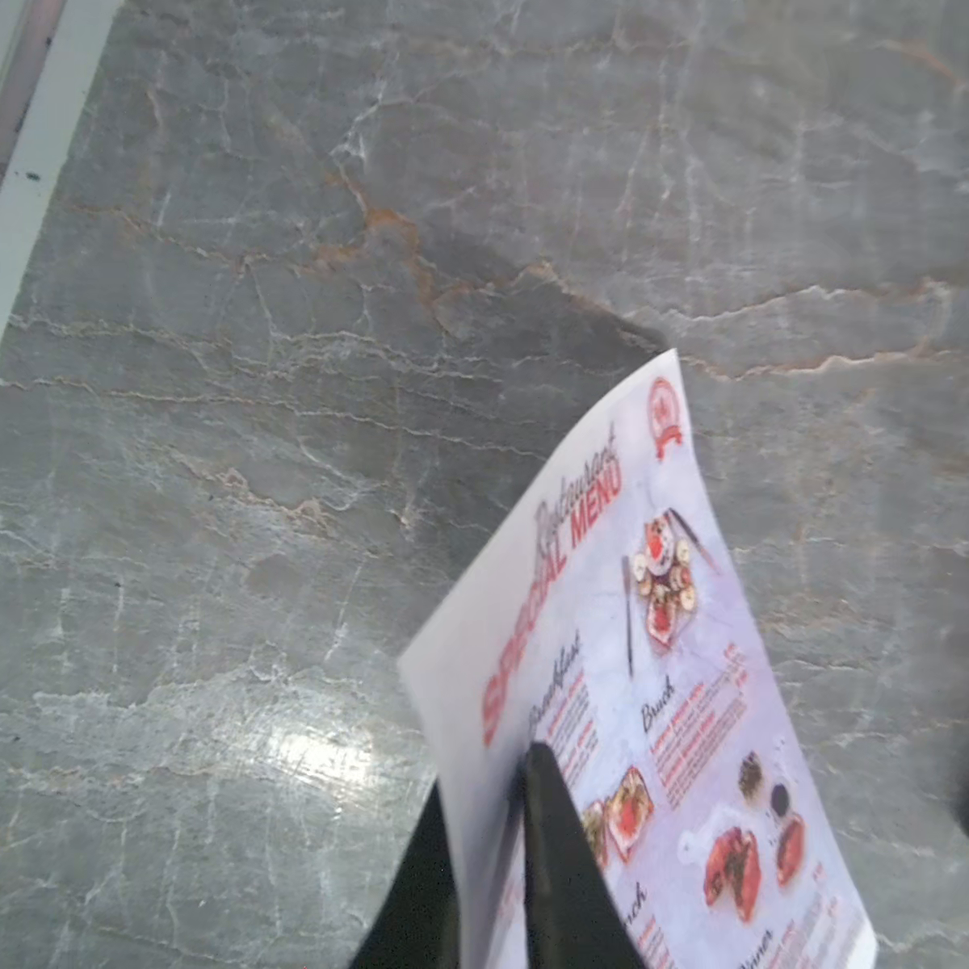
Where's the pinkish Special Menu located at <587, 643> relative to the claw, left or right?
right

